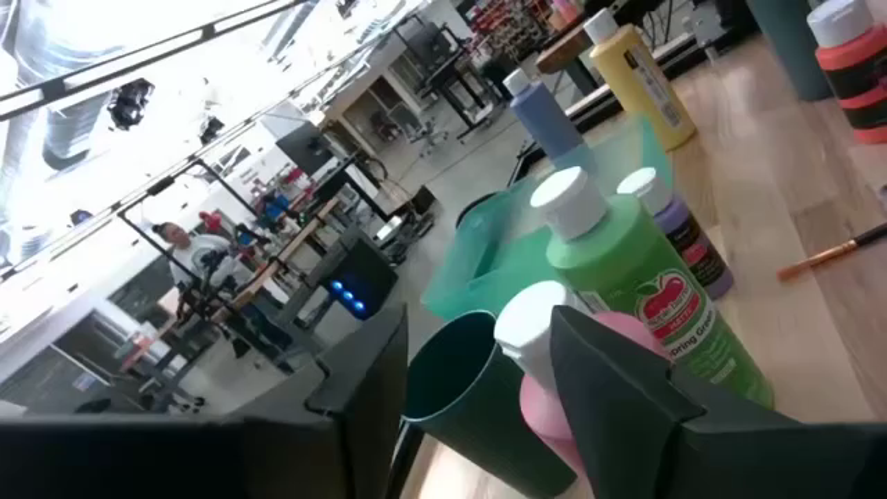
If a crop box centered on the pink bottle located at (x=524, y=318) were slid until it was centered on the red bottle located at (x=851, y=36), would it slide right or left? right
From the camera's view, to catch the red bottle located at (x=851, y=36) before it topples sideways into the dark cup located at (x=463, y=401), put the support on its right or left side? left
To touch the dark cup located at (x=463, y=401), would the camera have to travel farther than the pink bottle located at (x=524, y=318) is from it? yes
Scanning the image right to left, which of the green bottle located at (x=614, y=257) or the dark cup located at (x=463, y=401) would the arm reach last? the dark cup
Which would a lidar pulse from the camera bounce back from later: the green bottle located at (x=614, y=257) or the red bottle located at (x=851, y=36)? the red bottle
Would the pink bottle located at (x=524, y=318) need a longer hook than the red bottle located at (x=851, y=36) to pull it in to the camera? no
